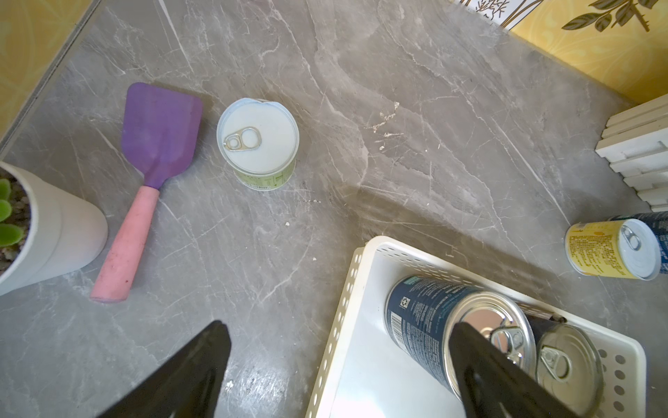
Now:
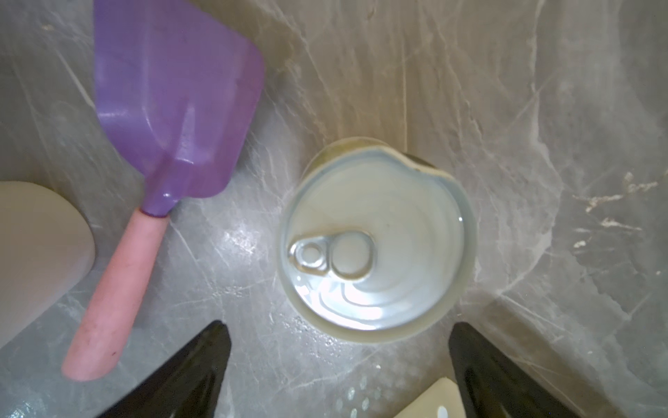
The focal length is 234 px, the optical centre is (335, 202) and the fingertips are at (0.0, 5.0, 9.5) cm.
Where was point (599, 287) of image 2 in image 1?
[406, 166]
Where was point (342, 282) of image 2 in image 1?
[251, 152]
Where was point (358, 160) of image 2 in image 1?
[240, 104]
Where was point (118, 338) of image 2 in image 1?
[130, 266]
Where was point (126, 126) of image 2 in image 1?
[135, 149]
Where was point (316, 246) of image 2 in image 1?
[234, 138]
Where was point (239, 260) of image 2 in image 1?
[205, 210]
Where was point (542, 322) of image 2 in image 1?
[391, 194]
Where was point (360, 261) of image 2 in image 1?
[254, 140]
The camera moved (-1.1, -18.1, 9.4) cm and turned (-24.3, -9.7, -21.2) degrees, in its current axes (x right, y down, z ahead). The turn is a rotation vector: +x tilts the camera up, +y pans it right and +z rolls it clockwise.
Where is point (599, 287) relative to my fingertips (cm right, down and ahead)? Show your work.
Same point in image 1: (406, 166)
Lens distortion: small
With the camera's turn undone = (406, 166) rotated by (24.3, 9.7, 21.2) degrees = (498, 91)
Parallax in y = 91 - 287 = -196 px
Pixels from centre = 91 - 202 = -111 px
Depth = (focal length * move down - pixels from centre * move ahead) / parallax = (234 * (-18.1) - (-111) * 9.4) / (-196) = (-4235.4 - (-1043.4)) / (-196) = -3192 / (-196) = 16.3 cm
Right of the camera: about 18.5 cm
Down from the camera: about 5.6 cm
From the fingertips = (right, down, depth) - fingertips = (18.5, 5.6, 16.3) - (0.0, 5.0, 9.5) = (18.5, 0.6, 6.8) cm
Is that point where the fingertips would close? no
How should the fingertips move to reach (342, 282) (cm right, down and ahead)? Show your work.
Same point in image 1: (251, 152)
Lens distortion: small
With the camera's turn undone = (251, 152) rotated by (24.3, 9.7, 21.2) degrees = (327, 9)
Parallax in y = 9 - 282 = -273 px
Pixels from centre = 9 - 202 = -193 px
Depth = (focal length * move down - pixels from centre * move ahead) / parallax = (234 * (-18.1) - (-193) * 9.4) / (-273) = (-4235.4 - (-1814.2)) / (-273) = -2421.2 / (-273) = 8.9 cm
Right of the camera = (x - centre x) * depth / focal length = (342 - 335) * 8.9 / 234 = 0.3 cm
Down from the camera = (y - centre y) * depth / focal length = (282 - 202) * 8.9 / 234 = 3.0 cm
From the fingertips = (right, down, depth) - fingertips = (0.3, 3.0, 8.9) - (0.0, 5.0, 9.5) = (0.3, -2.0, -0.6) cm
Is that point where the fingertips would close? no
